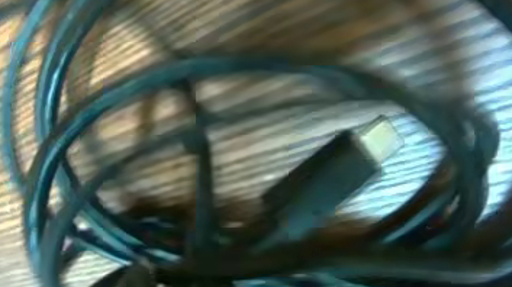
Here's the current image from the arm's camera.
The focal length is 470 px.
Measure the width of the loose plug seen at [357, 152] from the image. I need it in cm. approximately 1.5cm
